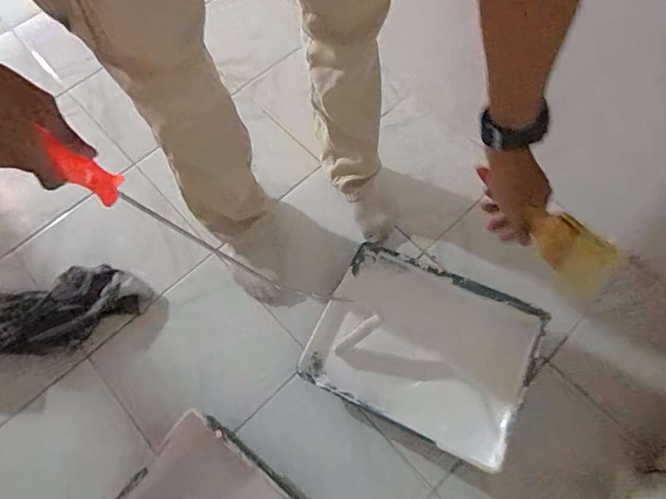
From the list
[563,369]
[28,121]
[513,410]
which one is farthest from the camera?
[563,369]

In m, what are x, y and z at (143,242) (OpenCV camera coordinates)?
(-0.390, -0.015, 0.954)

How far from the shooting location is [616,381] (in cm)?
76.1

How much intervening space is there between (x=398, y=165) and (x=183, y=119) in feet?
1.480

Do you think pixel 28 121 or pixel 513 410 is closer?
pixel 28 121

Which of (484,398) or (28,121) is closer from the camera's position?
(28,121)

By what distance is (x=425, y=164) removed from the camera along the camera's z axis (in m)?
0.936

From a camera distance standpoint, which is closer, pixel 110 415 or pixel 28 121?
pixel 28 121

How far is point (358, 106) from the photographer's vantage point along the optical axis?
30.16 inches

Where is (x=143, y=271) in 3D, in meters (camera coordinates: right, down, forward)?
(-0.377, 0.043, 0.922)

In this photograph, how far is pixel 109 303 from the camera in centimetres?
87.6

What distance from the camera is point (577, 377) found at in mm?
781

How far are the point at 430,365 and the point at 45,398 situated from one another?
705mm

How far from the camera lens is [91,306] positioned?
868 millimetres

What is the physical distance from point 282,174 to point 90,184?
593 mm

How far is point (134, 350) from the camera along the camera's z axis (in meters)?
0.863

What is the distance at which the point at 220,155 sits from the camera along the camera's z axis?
2.276 ft

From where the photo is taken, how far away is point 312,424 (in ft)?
2.601

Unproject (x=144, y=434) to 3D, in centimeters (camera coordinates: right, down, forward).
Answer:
(-32.8, 32.4, 80.6)

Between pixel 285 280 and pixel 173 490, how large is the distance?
15.09 inches

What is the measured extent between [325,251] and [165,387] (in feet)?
1.249

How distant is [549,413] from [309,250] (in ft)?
1.729

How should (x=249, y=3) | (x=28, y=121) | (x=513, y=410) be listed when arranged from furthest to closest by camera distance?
1. (x=249, y=3)
2. (x=513, y=410)
3. (x=28, y=121)
